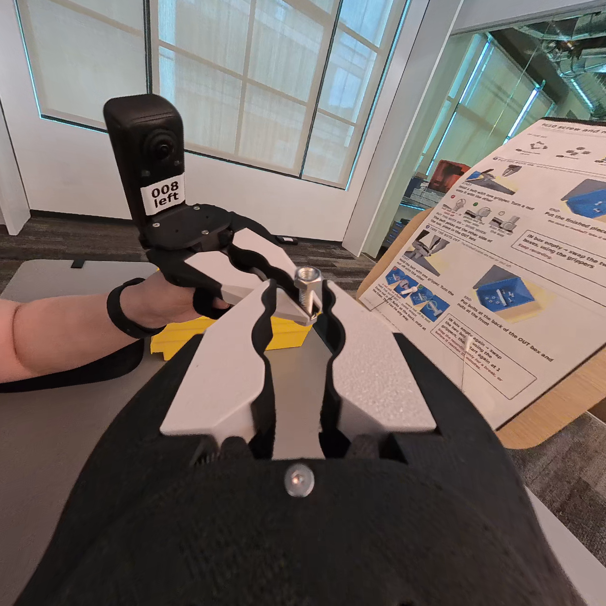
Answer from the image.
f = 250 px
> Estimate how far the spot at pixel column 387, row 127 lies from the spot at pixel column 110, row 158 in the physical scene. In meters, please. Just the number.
2.94
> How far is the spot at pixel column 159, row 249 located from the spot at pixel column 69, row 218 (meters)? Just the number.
2.92
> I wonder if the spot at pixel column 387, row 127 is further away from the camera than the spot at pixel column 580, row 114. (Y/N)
N
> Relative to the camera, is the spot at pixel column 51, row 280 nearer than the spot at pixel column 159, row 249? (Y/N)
N
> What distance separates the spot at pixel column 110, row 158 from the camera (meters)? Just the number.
2.15
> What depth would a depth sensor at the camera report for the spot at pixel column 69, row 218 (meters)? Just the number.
2.25
